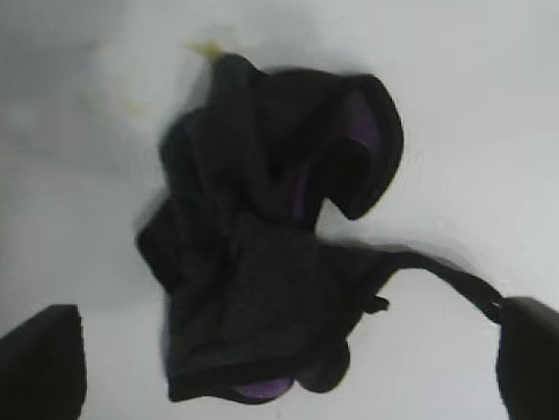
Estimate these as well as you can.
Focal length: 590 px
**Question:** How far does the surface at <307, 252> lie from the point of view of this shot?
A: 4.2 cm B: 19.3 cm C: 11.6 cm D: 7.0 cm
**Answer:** B

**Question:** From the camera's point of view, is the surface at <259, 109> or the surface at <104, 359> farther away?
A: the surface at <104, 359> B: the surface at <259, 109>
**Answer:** A

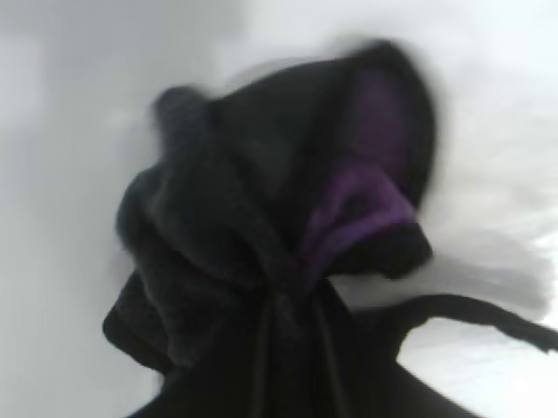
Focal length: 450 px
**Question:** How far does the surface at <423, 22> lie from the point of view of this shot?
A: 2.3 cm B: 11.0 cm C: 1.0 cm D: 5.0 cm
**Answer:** B

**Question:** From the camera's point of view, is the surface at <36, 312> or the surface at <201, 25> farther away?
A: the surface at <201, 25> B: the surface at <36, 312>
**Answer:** B

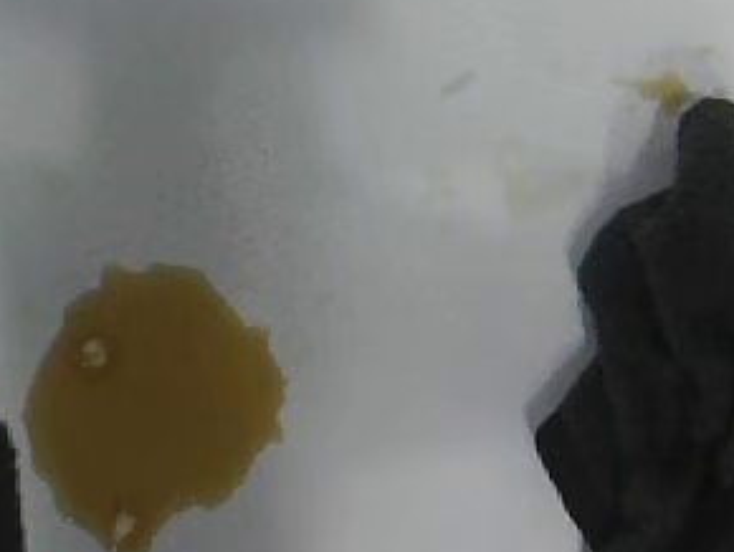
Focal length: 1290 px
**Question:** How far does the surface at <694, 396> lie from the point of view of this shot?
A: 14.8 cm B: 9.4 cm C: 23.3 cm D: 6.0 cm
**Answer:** C

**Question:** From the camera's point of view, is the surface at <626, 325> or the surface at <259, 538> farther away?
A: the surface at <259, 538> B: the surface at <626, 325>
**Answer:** A

